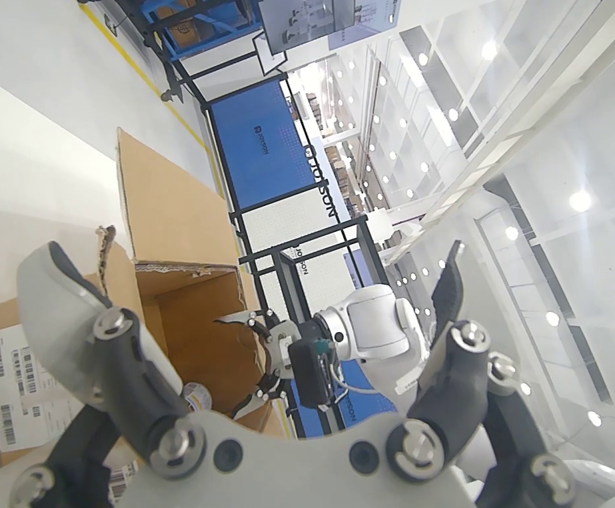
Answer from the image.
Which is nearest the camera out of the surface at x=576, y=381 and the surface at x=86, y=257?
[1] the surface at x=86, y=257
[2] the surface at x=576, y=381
[1] the surface at x=86, y=257
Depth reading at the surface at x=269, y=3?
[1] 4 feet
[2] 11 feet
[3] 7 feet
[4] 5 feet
[3] 7 feet
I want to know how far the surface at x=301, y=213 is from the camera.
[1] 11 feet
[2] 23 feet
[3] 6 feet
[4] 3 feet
[1] 11 feet
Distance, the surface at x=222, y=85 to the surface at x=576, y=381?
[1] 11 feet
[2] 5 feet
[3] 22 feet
[3] 22 feet
